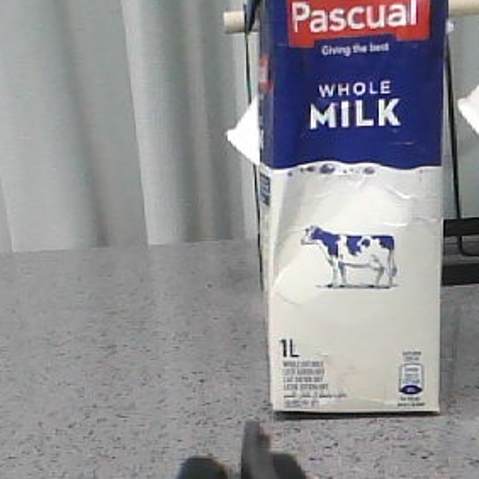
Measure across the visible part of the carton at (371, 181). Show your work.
Actual size ≈ 7.3 cm
Opposite edges: (260, 181), (440, 181)
Size in pixels = 440 − 260 = 180 px
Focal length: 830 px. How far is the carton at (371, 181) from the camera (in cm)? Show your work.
Distance = focal length × actual size / size in pixels = 830 × 7.3 / 180 = 33.7 cm
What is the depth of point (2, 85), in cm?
68.1
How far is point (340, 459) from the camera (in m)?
0.337
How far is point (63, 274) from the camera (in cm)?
64.9
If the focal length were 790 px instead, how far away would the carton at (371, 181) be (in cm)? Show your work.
Distance = focal length × actual size / size in pixels = 790 × 7.3 / 180 = 32.0 cm
